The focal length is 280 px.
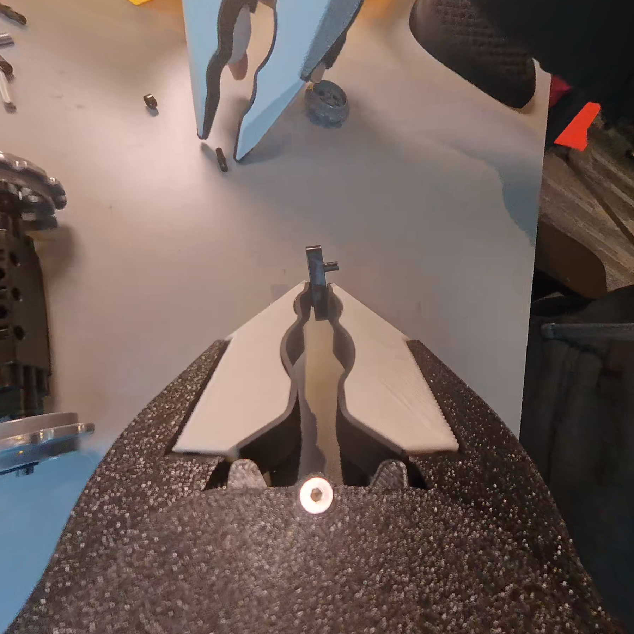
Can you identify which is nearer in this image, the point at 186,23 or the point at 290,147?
the point at 186,23

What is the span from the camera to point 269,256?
0.19 metres

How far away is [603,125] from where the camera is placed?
7.360ft

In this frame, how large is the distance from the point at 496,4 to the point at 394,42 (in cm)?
14.5

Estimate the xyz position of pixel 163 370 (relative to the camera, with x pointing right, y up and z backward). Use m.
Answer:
(-0.078, -0.027, -0.148)

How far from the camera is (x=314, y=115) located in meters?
0.24

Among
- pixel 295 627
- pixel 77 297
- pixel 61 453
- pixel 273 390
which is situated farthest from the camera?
pixel 77 297

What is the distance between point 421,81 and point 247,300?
0.32 metres

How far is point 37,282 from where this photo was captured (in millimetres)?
132

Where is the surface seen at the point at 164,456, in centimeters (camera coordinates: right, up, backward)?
(-3.3, -3.0, -6.3)

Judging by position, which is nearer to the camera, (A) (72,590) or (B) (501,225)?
(A) (72,590)

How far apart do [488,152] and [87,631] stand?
16.24 inches

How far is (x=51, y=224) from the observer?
15.2 cm

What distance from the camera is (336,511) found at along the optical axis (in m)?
0.05

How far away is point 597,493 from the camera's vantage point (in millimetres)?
159

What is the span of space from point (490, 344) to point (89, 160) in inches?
11.72

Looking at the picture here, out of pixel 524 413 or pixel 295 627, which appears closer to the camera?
pixel 295 627

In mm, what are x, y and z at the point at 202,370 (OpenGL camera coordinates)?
(-34, -16, -85)

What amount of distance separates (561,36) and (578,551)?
34.2 cm

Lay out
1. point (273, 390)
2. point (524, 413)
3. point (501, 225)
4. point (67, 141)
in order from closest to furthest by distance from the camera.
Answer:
point (273, 390), point (67, 141), point (524, 413), point (501, 225)

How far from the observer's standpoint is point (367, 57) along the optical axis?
29.1 centimetres

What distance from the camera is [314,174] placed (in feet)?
0.72

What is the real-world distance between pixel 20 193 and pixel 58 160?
45 millimetres
